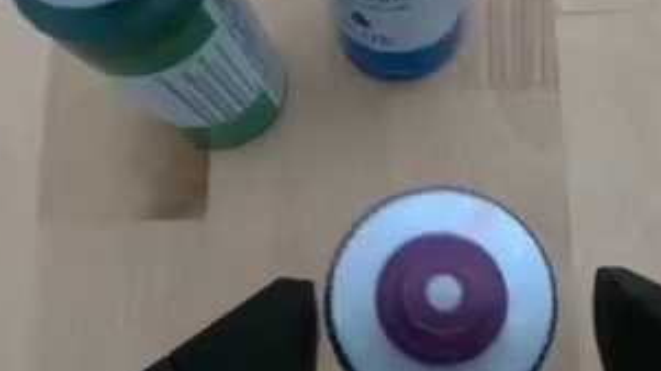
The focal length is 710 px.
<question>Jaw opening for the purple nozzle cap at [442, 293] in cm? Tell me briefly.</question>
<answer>About 1.5 cm across.</answer>
